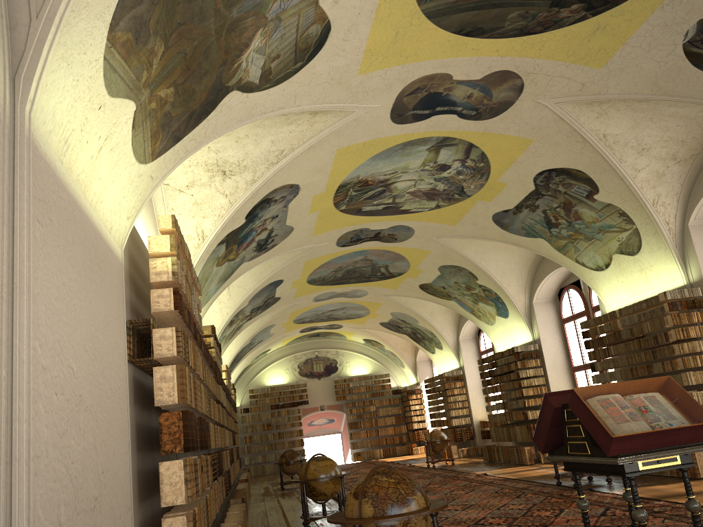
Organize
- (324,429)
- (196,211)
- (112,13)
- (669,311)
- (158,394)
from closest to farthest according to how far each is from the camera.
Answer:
(112,13), (158,394), (196,211), (669,311), (324,429)

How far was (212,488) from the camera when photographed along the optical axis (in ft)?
34.7

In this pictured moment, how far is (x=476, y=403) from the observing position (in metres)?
27.8

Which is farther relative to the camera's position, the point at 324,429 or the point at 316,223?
the point at 324,429

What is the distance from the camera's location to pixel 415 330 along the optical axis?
3026 cm

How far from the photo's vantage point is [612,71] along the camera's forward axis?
10364 millimetres

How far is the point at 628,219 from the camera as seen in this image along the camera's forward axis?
14009 millimetres

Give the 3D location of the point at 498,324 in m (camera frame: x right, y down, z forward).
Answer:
(5.54, 1.83, 22.91)

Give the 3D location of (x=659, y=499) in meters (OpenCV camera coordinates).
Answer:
(5.22, 3.80, 10.31)

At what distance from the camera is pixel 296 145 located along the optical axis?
11.1 metres

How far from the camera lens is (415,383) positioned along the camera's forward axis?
3623 centimetres

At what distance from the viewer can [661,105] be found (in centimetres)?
1119

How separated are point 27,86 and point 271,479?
2753 centimetres

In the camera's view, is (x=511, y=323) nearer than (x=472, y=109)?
No

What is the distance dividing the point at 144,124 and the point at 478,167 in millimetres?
9431

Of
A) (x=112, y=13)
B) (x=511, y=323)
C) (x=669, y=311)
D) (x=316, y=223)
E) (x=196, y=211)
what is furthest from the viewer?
(x=511, y=323)

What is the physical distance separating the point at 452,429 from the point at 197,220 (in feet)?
63.9

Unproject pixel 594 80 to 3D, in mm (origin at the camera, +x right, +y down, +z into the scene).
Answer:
(4248, -3416, 10656)

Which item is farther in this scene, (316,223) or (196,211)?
(316,223)

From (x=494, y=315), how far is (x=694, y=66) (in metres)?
13.9

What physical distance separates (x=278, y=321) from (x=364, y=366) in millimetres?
11155

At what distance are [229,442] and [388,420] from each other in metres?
18.1

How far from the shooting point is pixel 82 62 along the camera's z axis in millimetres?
4708
